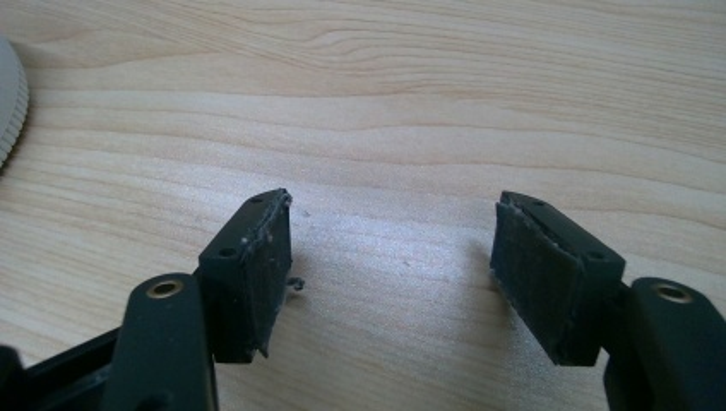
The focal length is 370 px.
<question>Determine whether the spot at 502,362 is positioned at a distance of less than 5.1 cm from the camera. Answer in JSON.</question>
<answer>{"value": false}</answer>
<question>Which one's further back, the spot at 165,23 or the spot at 343,382? Answer in JSON.</question>
<answer>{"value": "spot at 165,23"}</answer>
<question>The spot at 103,293: less than 4 cm from camera? Answer in JSON.</question>
<answer>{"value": false}</answer>
<question>Give an estimate of the distance between the spot at 144,271 and the spot at 165,23. [centimeters] Answer in JSON.</question>
<answer>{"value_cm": 11.3}</answer>
<question>how far away is the spot at 343,382 from the spot at 502,362
[centimeters] Answer in JSON.</question>
<answer>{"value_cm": 4.1}</answer>
<question>Distance of the spot at 36,225 from the lens? [centimeters] Answer in JSON.</question>
<answer>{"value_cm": 11.1}</answer>
<question>What's the depth to the spot at 196,235? [centimeters] Answer in JSON.</question>
<answer>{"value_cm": 11.0}</answer>
<question>Depth of the spot at 144,271 from the viewer? [centimeters] Answer in JSON.</question>
<answer>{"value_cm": 10.5}</answer>
